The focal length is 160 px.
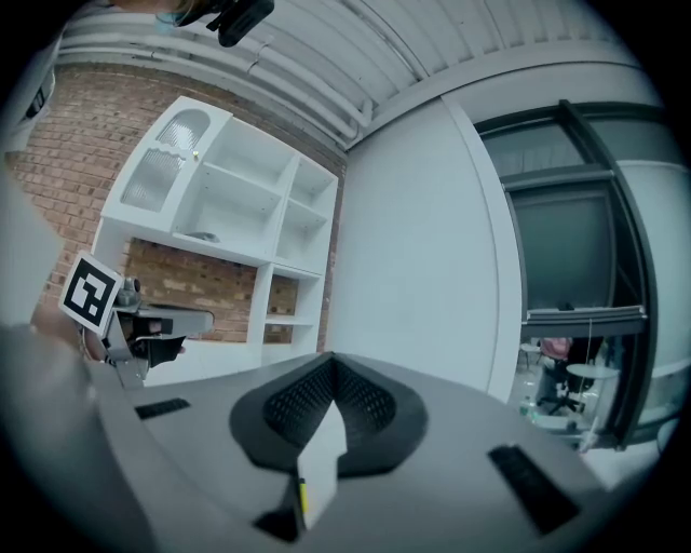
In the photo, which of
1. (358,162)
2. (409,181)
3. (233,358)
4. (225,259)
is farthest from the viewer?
(358,162)

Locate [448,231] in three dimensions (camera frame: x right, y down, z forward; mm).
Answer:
(538, -220, 705)

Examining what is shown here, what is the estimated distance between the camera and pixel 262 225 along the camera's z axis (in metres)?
0.854

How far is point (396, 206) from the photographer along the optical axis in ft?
3.122

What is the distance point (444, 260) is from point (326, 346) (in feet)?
3.086

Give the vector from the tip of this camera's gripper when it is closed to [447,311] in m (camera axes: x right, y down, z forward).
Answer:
(0.491, 0.106, 0.541)

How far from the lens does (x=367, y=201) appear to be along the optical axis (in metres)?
1.146

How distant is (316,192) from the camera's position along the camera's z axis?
1064 millimetres

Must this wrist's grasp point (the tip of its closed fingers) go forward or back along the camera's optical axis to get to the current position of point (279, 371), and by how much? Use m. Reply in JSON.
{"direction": "back", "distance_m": 0.028}

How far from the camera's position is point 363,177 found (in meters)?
1.239

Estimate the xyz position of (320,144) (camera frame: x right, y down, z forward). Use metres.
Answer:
(-0.181, -1.222, 1.265)

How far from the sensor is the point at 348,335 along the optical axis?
1.016 meters

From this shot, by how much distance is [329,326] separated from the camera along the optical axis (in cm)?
115.1

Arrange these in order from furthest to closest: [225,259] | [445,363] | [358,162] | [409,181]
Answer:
[358,162] > [409,181] > [225,259] > [445,363]

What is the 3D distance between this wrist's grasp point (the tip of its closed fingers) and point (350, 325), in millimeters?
954

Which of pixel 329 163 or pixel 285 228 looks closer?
pixel 285 228

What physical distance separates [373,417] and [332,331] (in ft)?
3.642

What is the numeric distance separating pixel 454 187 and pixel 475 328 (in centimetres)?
71.7

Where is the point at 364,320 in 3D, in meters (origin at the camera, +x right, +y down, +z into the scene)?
(0.148, 0.265, 0.953)

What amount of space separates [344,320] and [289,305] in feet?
1.241

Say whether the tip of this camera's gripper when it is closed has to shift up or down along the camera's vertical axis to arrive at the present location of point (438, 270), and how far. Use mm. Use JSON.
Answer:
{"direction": "up", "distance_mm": 80}

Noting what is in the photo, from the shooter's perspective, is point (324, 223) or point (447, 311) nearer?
point (447, 311)

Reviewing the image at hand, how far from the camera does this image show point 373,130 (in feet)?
3.991

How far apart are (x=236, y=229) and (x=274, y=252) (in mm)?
311

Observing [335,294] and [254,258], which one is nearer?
[254,258]

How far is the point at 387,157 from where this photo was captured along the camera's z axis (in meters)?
1.092

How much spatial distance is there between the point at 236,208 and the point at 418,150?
121.7 cm
